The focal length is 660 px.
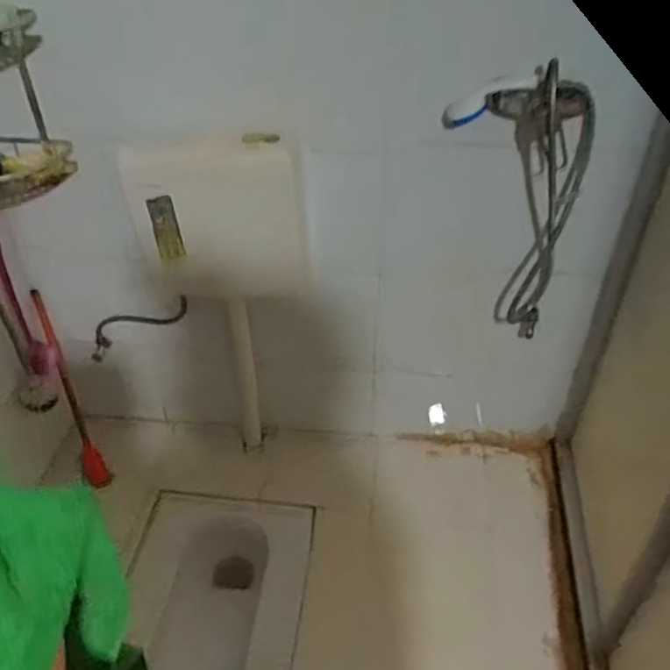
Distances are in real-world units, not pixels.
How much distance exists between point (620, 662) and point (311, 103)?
117.0cm

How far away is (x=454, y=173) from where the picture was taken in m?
1.468

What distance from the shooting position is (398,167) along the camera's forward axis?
1.540m

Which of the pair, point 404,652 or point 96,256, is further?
point 404,652

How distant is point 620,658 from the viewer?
1.184 metres

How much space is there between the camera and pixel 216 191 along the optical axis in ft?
4.616

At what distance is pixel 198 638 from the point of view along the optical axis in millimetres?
1706

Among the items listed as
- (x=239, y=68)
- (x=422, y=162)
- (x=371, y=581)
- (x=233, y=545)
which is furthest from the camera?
(x=371, y=581)

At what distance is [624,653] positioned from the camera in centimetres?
115.8

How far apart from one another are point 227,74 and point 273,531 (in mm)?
1060

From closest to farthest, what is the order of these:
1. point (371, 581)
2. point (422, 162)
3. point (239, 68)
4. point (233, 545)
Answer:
point (239, 68), point (422, 162), point (233, 545), point (371, 581)

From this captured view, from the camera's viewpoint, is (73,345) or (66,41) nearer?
(66,41)

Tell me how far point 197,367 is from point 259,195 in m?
0.618

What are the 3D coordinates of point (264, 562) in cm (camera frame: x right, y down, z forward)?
(-17.3, 55.8, 162.1)

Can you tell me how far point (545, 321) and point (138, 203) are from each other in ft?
3.967

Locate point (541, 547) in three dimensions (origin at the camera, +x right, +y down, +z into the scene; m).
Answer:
(0.505, 0.520, 1.619)

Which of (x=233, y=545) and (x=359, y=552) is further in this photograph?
(x=359, y=552)

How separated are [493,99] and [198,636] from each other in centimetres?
146.8

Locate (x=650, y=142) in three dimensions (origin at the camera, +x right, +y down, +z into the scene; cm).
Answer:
(69.7, -42.6, 146.3)

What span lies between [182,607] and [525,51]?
60.54 inches

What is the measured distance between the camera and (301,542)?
1.678 m

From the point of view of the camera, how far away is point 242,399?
5.976ft

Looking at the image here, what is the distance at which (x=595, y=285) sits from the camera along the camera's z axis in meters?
1.701
